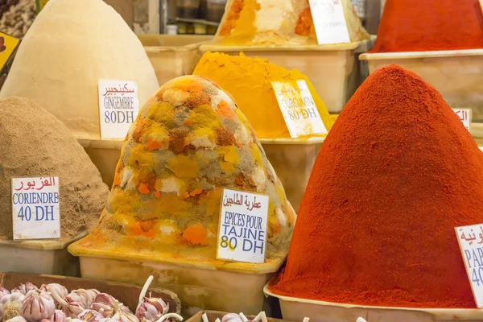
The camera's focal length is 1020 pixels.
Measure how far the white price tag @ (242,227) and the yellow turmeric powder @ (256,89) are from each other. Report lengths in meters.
0.40

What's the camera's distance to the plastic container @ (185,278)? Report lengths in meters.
1.68

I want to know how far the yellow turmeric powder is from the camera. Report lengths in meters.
1.99

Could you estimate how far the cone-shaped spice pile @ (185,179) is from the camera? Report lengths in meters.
1.70

